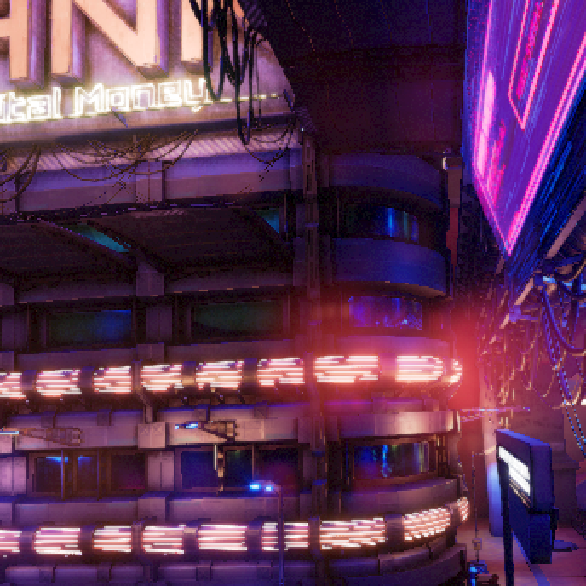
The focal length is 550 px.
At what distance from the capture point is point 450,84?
44.2 ft

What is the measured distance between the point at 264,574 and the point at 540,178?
13.1 metres

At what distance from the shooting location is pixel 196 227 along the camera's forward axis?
15.0m

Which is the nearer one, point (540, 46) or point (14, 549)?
point (540, 46)

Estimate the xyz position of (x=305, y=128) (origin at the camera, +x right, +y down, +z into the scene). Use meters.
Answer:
(0.53, -4.39, 15.94)

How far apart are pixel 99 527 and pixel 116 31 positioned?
14.6 m

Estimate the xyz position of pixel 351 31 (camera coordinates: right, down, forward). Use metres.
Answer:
(1.37, -5.35, 12.19)

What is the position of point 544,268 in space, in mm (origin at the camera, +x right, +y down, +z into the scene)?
(5151, -502, 10563)

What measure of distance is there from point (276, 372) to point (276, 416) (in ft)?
5.06

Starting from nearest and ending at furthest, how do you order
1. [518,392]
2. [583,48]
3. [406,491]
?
[583,48] < [406,491] < [518,392]

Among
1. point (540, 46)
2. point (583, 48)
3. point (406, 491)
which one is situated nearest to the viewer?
point (583, 48)

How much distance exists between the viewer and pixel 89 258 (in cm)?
1664

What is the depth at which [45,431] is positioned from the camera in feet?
60.3

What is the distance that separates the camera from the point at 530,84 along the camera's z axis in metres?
8.07

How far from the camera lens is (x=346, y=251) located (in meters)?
16.9

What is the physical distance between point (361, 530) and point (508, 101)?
37.0 feet

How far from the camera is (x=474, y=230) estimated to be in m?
20.7

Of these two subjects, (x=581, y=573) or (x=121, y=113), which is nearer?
(x=121, y=113)

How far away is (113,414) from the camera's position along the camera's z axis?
58.6ft

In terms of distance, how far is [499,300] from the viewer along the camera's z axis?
19.3m

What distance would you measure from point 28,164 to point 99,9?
5288mm

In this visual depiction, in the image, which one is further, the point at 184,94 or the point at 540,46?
the point at 184,94

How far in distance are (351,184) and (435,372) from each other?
20.8 feet
